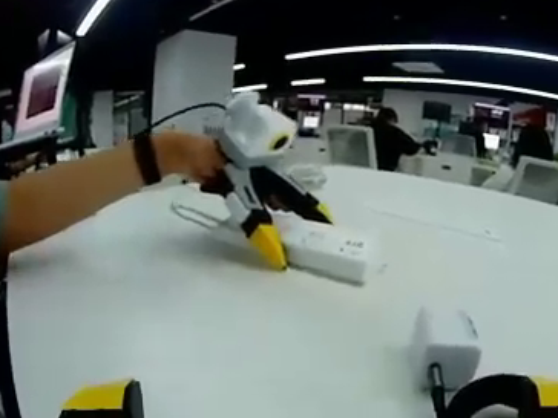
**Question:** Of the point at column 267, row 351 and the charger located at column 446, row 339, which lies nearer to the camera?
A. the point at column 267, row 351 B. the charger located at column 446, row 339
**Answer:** B

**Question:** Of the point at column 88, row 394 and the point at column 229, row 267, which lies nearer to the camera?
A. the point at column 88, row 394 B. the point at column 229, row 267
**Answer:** A

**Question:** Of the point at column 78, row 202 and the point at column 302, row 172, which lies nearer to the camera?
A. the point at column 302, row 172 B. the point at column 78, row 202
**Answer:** B

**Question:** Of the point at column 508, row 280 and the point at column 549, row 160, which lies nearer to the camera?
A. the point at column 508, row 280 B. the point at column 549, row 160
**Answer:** A

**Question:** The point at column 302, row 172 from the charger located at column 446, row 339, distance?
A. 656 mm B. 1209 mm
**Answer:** A

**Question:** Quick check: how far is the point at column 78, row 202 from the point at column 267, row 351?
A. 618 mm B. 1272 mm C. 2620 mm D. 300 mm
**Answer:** D

